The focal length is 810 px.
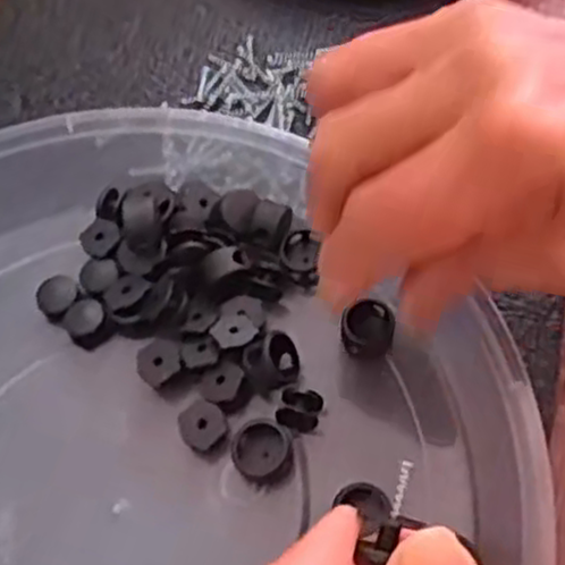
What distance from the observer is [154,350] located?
265mm

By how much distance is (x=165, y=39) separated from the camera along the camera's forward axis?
0.336 meters

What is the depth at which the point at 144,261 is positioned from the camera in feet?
0.911

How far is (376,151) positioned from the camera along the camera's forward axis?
0.632ft

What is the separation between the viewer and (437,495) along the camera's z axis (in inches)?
10.11

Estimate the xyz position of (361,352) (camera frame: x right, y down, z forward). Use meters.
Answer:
(0.027, 0.022, 0.270)

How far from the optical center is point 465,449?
25.8cm

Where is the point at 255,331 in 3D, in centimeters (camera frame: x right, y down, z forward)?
(-0.7, 1.4, 26.3)

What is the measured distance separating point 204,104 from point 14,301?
0.097 meters

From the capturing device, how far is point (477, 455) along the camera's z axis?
256mm

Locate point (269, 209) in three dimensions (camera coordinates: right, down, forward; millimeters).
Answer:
(-4, -26, 278)

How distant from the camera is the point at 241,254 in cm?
27.0

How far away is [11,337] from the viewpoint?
0.982 ft
